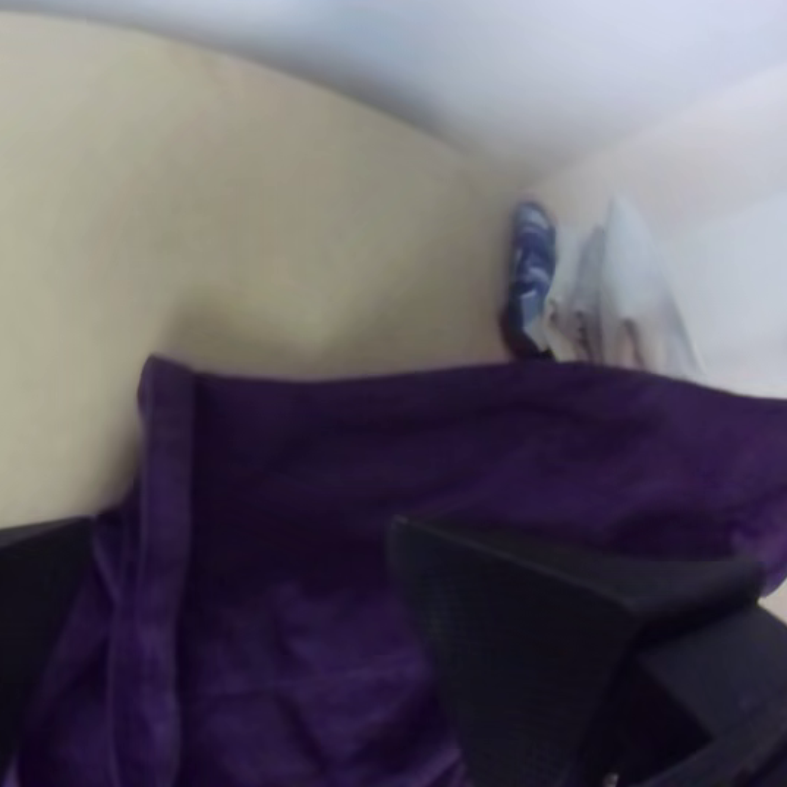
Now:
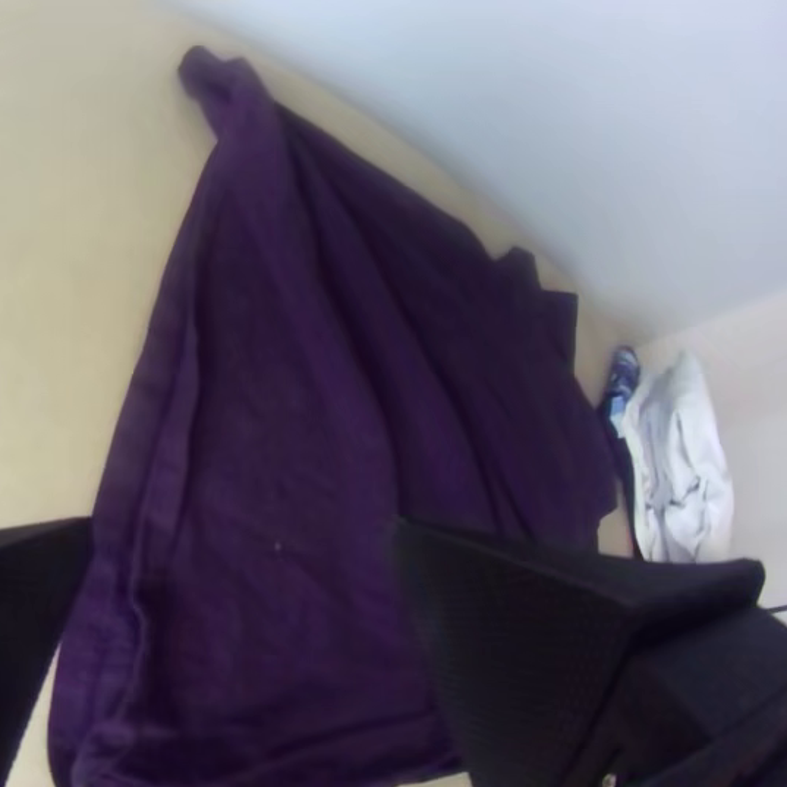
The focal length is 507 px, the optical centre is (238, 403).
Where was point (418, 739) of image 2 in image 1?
out of view
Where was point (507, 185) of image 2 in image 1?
[303, 19]
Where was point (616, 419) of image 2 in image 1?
[533, 328]
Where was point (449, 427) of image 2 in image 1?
[136, 602]
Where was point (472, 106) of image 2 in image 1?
out of view
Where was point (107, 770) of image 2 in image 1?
out of view
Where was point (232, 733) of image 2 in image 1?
out of view
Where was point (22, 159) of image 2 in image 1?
out of view
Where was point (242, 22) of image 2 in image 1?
out of view
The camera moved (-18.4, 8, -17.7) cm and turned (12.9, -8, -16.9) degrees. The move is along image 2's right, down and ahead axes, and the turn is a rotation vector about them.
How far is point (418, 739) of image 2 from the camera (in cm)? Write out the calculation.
Match in image 1: out of view, so can't triangulate
Depth ≈ 25.2 cm
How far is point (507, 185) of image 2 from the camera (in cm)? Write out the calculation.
Match in image 1: (303, 19)
Lens distortion: too large to triangulate
Depth ≈ 64.2 cm
